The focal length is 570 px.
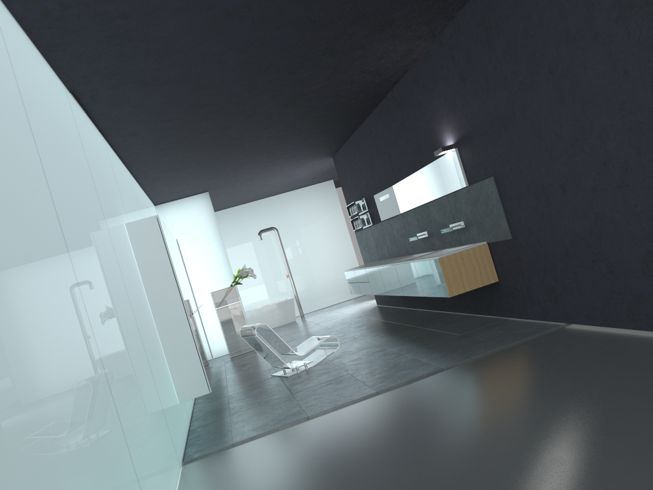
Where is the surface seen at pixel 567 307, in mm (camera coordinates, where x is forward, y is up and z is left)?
(6248, -558, -2667)

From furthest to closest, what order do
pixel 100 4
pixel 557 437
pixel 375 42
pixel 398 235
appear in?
pixel 398 235, pixel 375 42, pixel 100 4, pixel 557 437

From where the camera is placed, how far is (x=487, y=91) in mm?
6523

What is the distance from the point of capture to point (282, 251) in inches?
654

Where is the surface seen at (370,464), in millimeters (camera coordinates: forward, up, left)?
(4098, -1498, -317)

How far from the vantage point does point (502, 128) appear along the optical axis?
6.46 meters

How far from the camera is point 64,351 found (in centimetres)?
283

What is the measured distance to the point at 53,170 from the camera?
381 cm

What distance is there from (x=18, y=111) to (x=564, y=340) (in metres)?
5.21

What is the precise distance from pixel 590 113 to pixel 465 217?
300cm

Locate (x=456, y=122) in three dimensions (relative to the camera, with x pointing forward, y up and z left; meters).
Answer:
(7.42, 1.77, -1.71)

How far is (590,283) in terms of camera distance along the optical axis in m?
5.74

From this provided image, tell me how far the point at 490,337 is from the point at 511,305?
81 centimetres

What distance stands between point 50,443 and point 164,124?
229 inches

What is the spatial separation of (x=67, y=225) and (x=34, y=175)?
0.52 meters

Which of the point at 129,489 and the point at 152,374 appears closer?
the point at 129,489

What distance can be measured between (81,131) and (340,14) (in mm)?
2815

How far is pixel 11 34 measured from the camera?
3795mm

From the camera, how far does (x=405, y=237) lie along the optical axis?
1051cm

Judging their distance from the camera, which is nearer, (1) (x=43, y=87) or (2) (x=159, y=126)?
(1) (x=43, y=87)

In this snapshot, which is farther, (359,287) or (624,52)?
(359,287)

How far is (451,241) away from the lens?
339 inches

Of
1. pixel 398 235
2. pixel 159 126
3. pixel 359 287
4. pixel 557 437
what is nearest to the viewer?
pixel 557 437
